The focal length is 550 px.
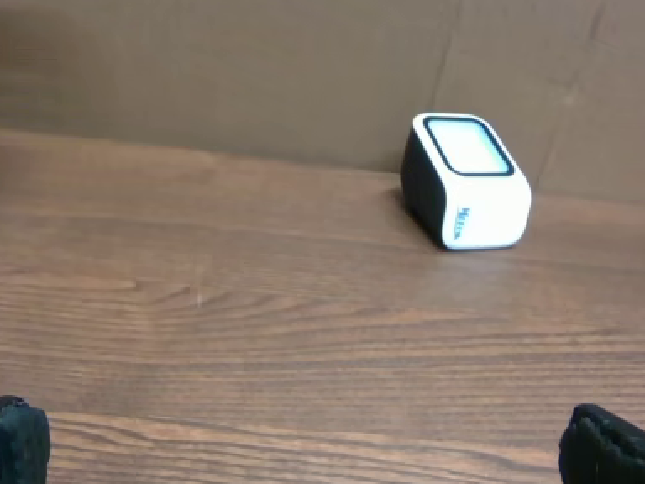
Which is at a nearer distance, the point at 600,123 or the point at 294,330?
the point at 294,330

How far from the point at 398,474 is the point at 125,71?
0.482 meters

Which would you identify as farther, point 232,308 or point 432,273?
point 432,273

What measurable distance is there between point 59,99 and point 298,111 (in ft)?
0.856

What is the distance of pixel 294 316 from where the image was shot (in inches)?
15.14

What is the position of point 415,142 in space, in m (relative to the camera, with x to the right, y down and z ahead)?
(0.087, -0.094, 0.516)

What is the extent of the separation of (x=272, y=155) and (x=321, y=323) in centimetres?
29.2

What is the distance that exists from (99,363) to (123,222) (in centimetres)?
16.8

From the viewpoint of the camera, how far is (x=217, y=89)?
58.2 cm

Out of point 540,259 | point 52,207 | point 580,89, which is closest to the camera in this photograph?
point 52,207

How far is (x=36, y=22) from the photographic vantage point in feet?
1.773

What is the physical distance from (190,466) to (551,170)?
536mm

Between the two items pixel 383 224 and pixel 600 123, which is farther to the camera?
pixel 600 123

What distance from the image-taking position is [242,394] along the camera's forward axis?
316mm

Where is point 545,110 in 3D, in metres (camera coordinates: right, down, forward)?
(0.244, -0.145, 0.605)

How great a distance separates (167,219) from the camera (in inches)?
18.57

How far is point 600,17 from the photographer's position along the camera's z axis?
1.828ft

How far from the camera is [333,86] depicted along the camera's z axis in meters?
0.584

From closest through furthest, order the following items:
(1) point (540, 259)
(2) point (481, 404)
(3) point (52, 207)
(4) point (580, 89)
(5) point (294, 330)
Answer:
1. (2) point (481, 404)
2. (5) point (294, 330)
3. (3) point (52, 207)
4. (1) point (540, 259)
5. (4) point (580, 89)

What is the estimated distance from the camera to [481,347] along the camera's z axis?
0.387 meters

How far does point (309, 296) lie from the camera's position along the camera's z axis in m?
0.407

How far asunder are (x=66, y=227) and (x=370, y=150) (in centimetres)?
33.6

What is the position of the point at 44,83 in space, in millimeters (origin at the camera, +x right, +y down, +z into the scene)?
(-299, -171, 570)
